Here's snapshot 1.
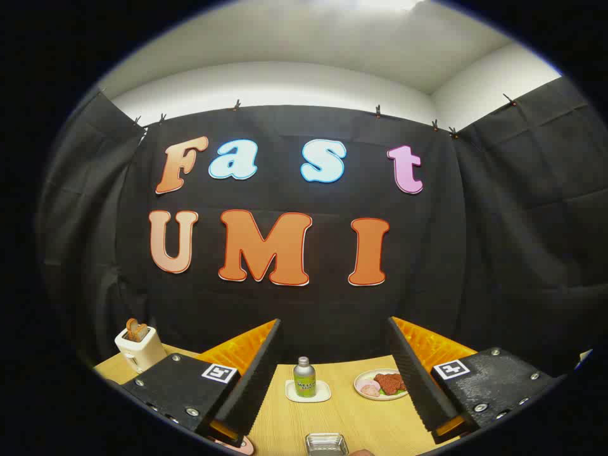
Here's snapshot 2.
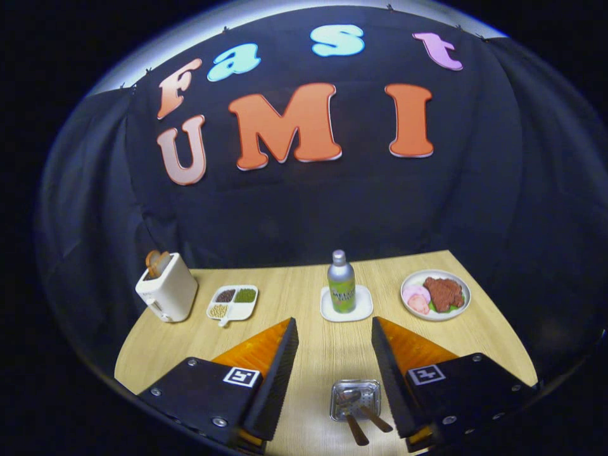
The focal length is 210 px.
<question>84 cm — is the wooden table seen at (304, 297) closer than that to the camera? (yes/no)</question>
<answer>yes</answer>
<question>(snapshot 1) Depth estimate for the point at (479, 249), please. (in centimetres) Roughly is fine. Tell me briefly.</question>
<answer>67 cm, roughly.</answer>
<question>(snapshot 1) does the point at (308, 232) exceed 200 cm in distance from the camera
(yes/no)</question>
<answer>no</answer>
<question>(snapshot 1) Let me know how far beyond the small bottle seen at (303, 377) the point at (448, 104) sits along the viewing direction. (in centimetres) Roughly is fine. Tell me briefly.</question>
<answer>The point at (448, 104) sits 73 cm further back.</answer>
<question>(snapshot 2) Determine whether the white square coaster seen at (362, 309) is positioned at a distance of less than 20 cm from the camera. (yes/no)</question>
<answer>no</answer>
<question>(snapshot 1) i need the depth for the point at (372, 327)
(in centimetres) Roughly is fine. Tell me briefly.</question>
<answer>About 73 cm from the camera.</answer>
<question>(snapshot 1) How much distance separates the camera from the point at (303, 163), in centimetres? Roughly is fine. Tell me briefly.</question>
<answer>The depth is 81 cm.</answer>
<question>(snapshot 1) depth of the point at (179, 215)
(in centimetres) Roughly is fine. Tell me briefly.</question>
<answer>Approximately 77 cm.</answer>
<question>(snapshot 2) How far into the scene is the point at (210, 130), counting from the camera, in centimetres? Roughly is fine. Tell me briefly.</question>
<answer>Looks like 61 cm.</answer>
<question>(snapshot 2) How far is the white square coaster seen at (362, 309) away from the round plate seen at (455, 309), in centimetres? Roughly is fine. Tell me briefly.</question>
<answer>I'd say 24 cm.</answer>
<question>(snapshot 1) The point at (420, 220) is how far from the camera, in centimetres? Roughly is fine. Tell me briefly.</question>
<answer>Depth: 79 cm.</answer>
